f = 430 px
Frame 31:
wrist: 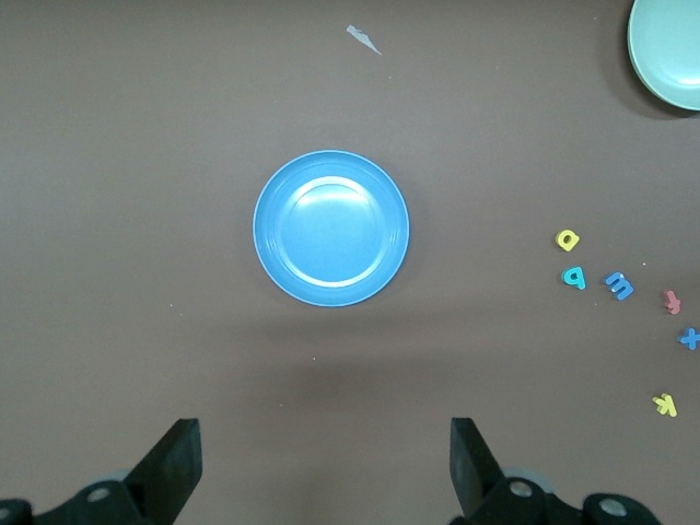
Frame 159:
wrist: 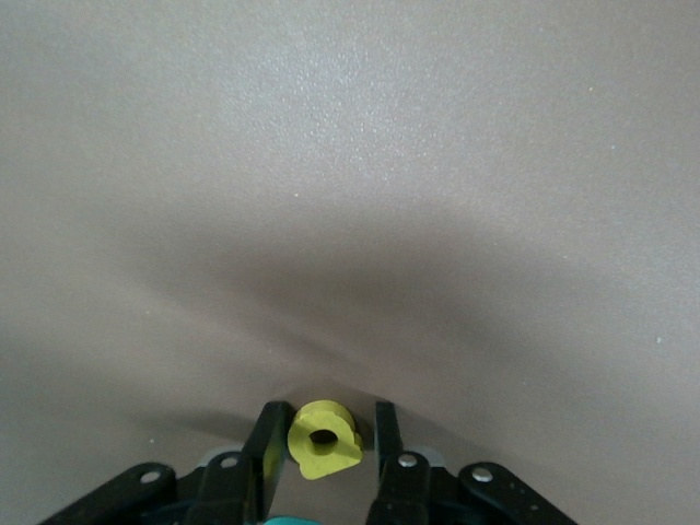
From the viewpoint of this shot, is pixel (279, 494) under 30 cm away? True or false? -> true
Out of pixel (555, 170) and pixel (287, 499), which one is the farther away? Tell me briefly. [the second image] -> Pixel (287, 499) is further.
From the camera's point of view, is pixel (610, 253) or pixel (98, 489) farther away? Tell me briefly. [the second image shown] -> I'd go with pixel (610, 253).
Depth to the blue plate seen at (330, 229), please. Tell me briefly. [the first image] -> Around 55.5 cm.
